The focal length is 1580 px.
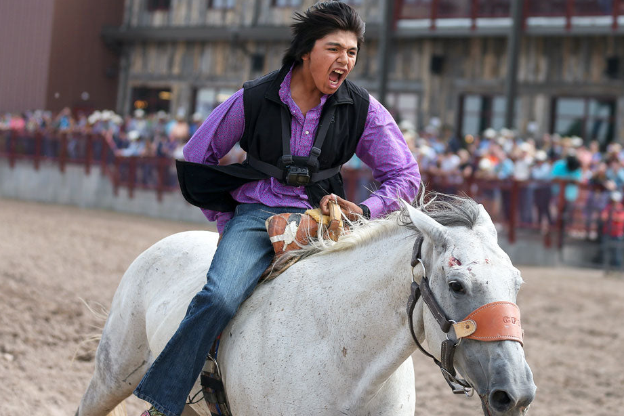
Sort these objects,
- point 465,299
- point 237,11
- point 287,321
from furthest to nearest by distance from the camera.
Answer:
1. point 237,11
2. point 287,321
3. point 465,299

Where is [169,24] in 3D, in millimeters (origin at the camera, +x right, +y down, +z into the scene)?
(-4172, -5348, 46201)

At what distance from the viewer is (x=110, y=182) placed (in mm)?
38120

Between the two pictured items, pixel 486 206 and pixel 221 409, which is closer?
pixel 221 409

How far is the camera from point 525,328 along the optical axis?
1772 cm

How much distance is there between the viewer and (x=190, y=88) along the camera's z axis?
1788 inches

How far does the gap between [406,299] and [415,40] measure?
3337 cm

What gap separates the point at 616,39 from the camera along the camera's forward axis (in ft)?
112

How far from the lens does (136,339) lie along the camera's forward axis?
26.5 ft

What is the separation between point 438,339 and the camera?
546 centimetres

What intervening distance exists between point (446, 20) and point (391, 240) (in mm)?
31110

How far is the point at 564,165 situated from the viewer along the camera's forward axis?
25884 millimetres

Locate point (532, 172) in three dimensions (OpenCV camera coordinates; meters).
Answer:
(3.70, -0.60, 26.57)

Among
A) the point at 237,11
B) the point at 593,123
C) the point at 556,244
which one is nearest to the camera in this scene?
the point at 556,244

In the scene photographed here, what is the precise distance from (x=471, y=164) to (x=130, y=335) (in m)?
20.4

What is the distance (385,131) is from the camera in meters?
7.07

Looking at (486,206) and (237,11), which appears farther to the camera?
(237,11)

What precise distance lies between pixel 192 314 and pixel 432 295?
1.34 metres

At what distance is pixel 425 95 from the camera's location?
126ft

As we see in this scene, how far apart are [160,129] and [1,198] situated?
18.6 ft

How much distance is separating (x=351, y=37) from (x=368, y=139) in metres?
0.56

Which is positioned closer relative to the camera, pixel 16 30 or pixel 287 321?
pixel 287 321

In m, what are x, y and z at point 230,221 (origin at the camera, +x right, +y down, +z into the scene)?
(-0.37, 0.06, 7.07)
